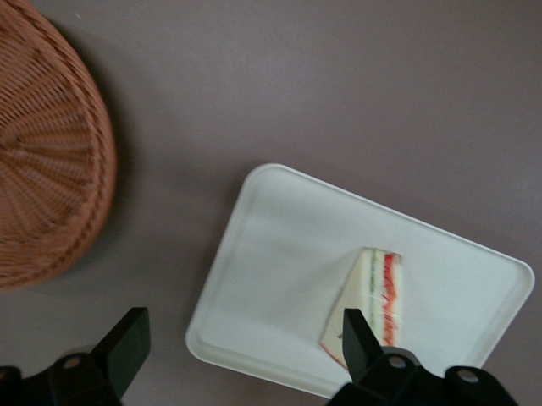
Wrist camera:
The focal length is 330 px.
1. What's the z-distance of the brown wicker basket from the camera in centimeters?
Around 33.8cm.
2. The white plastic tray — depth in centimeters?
Around 38.5cm.
